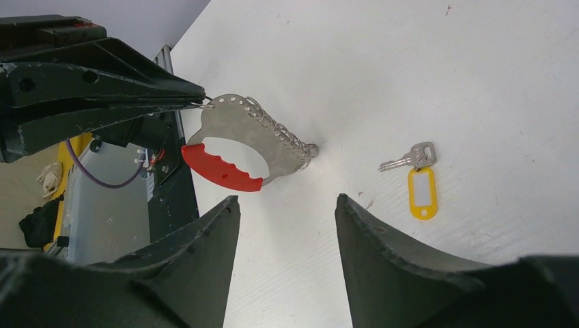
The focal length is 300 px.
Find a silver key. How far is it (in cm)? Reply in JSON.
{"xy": [415, 158], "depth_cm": 27.1}
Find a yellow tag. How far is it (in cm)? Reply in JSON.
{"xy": [420, 178], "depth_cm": 26.3}
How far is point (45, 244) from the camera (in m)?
2.122
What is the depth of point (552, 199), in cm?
20.4
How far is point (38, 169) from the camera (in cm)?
249.6
